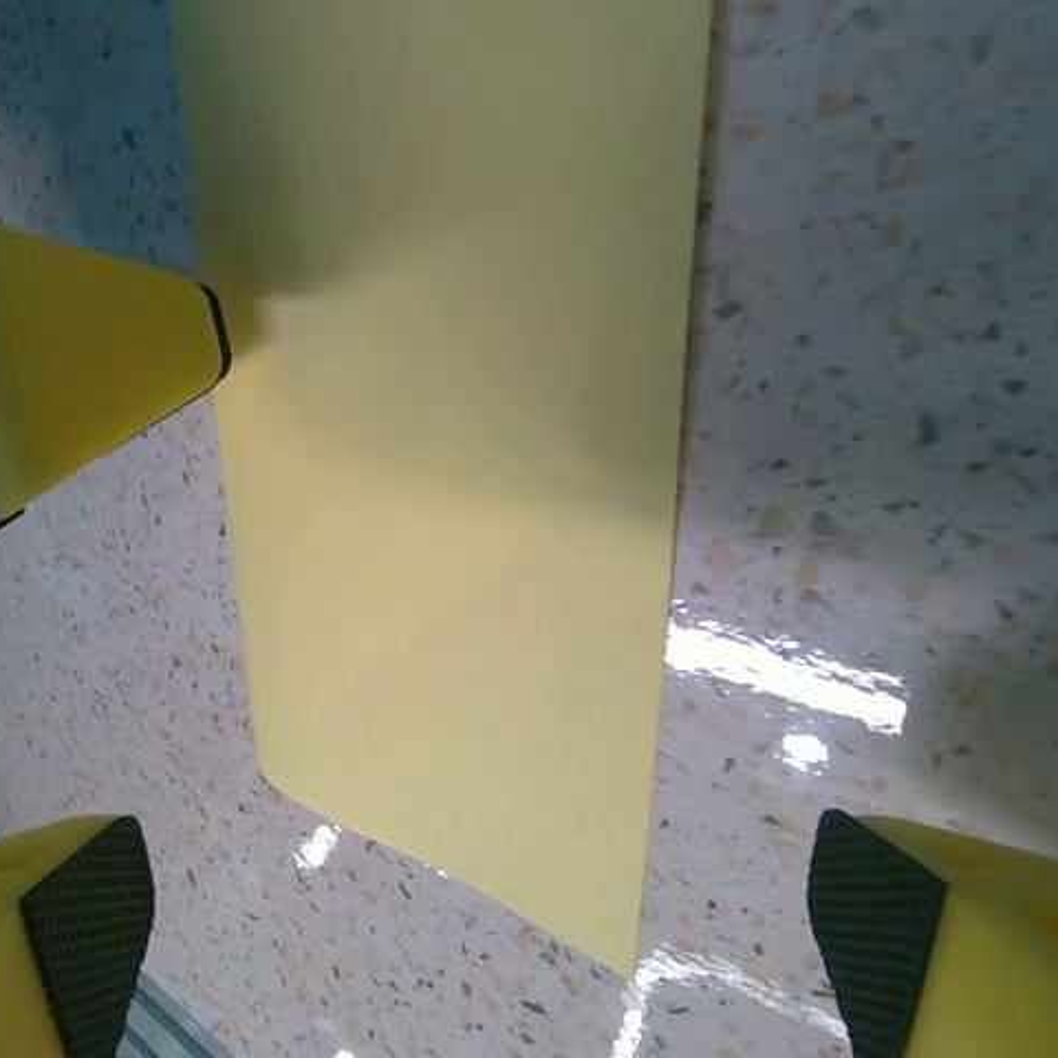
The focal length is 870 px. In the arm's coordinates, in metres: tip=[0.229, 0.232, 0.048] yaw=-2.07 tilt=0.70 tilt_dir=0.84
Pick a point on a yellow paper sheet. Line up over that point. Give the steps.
Yellow paper sheet: at (448, 186)
Spot straight below the gripper: (666, 708)
Gap right in the picture ≈ -0.037 m
Gap up in the picture ≈ 0.071 m
Picture right, in the arm's axes = (cos(yaw), sin(yaw)) = (cos(-2.07), sin(-2.07)) = (-0.479, -0.878)
Picture up, in the arm's axes = (-sin(yaw), cos(yaw)) = (0.878, -0.479)
Move = gap right * picture right + gap up * picture up = -0.037 * (-0.479, -0.878) + 0.071 * (0.878, -0.479) = (0.080, -0.002) m
Goal = tip + move = (0.229, 0.232) + (0.080, -0.002) = (0.309, 0.230) m
Distance to move = sqrt(0.080^2 + (-0.002)^2) = 0.080 m
Lined up already (within 0.02 m)? 0.080 >= 0.02, so no
